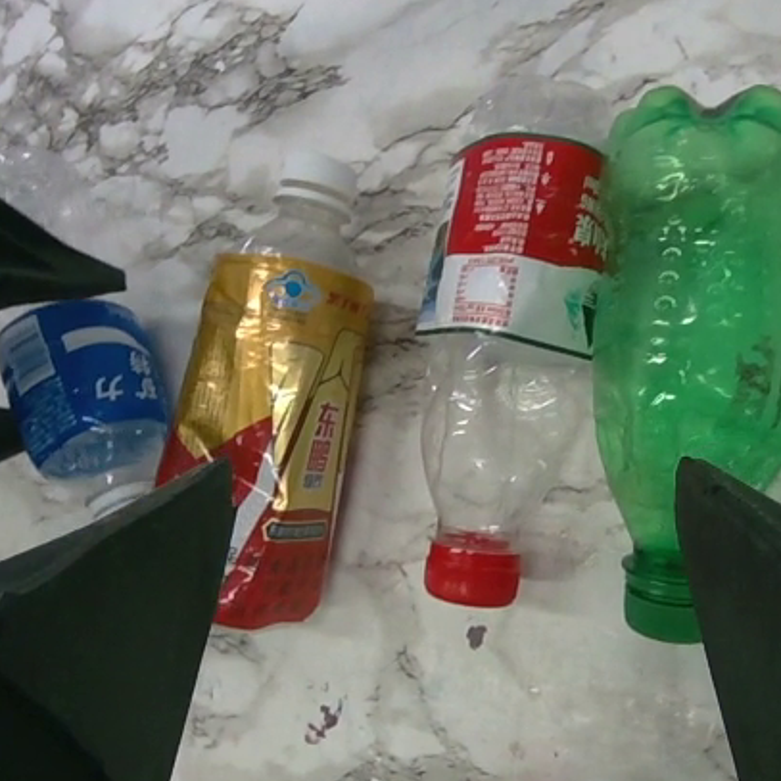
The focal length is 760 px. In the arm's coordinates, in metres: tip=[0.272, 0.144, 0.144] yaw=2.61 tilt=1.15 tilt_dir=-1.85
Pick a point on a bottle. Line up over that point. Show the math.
Bottle: pixel (707, 185)
Where the gripper would land: (610, 501)
Offset right in the picture ≈ 0.042 m
Offset up in the picture ≈ 0.083 m
Picture right, in the arm's axes = (cos(yaw), sin(yaw)) = (cos(2.61), sin(2.61)) = (-0.862, 0.507)
Picture up, in the arm's axes = (-sin(yaw), cos(yaw)) = (-0.507, -0.862)
Move = offset right × picture right + offset up × picture up = 0.042 × (-0.862, 0.507) + 0.083 × (-0.507, -0.862) = (-0.078, -0.050) m
Target = tip + move = (0.272, 0.144) + (-0.078, -0.050) = (0.194, 0.094) m
Distance to move = √((-0.078)² + (-0.050)²) = 0.093 m
Already lined up (within 0.02 m)? 0.093 ≥ 0.02, so no
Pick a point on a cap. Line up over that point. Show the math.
Cap: pixel (463, 576)
Where the gripper would land: (610, 501)
Offset right in the picture ≈ -0.049 m
Offset up in the picture ≈ -0.022 m
Picture right, in the arm's axes = (cos(yaw), sin(yaw)) = (cos(2.61), sin(2.61)) = (-0.862, 0.507)
Picture up, in the arm's axes = (-sin(yaw), cos(yaw)) = (-0.507, -0.862)
Move = offset right × picture right + offset up × picture up = -0.049 × (-0.862, 0.507) + (-0.022) × (-0.507, -0.862) = (0.053, -0.006) m
Target = tip + move = (0.272, 0.144) + (0.053, -0.006) = (0.325, 0.138) m
Distance to move = √(0.053² + (-0.006)²) = 0.053 m
Already lined up (within 0.02 m)? 0.053 ≥ 0.02, so no
